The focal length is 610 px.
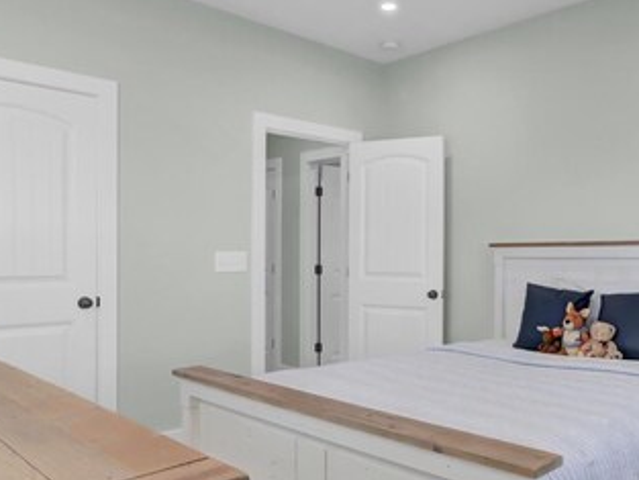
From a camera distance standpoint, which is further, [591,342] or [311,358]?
[311,358]

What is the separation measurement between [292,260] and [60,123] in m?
2.73

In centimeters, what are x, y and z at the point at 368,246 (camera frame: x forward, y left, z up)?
(440, -38, -5)

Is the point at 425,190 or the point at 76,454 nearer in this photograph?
the point at 76,454

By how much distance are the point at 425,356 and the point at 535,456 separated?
5.40 ft

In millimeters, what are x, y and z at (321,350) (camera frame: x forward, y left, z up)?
(5575, -49, -1010)

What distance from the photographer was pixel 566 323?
2.99 metres

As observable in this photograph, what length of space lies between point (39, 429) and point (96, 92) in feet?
8.83

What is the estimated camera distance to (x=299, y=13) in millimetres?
3928

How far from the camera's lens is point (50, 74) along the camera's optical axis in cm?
338

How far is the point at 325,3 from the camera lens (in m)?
3.75

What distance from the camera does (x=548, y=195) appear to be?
3.62m

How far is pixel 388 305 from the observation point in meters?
4.27

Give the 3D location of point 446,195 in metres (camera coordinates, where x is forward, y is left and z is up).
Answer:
(4.28, -0.93, 0.32)

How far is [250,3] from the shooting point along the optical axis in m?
3.83

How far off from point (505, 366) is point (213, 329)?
74.9 inches

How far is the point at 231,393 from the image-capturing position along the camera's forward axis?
7.69 ft

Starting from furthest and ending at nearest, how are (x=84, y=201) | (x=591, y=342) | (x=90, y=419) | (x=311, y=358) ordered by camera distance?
1. (x=311, y=358)
2. (x=84, y=201)
3. (x=591, y=342)
4. (x=90, y=419)

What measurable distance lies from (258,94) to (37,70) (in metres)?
1.26

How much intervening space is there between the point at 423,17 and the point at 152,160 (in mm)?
1879

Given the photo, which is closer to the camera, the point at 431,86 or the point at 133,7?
the point at 133,7

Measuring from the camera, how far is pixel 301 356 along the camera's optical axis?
220 inches

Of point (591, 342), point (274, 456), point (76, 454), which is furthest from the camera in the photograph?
point (591, 342)
